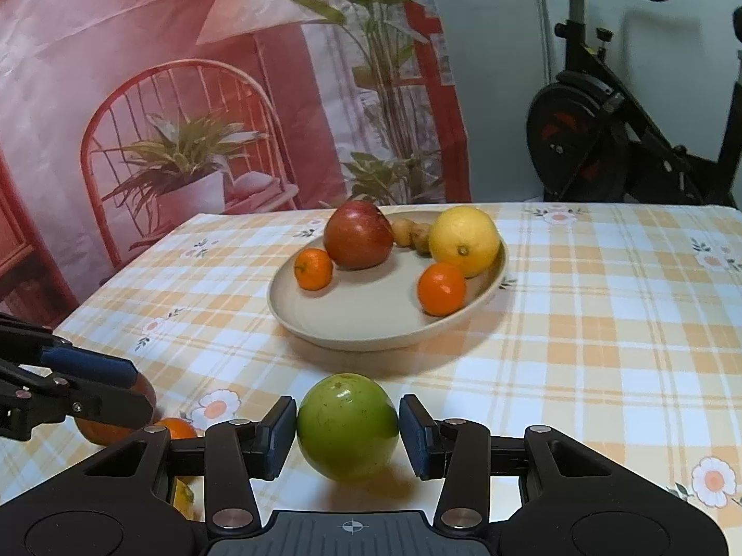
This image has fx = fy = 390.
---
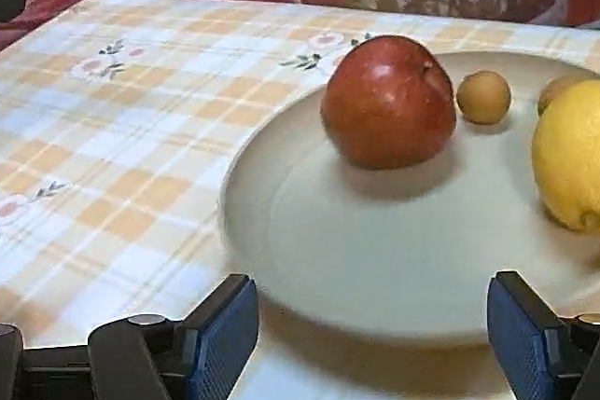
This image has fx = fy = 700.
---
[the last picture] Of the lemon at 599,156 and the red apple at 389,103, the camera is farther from the red apple.
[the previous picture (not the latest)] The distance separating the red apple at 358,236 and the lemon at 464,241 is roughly 9 cm.
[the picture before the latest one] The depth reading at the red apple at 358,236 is 32 cm.
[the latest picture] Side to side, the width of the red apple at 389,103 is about 6 cm.
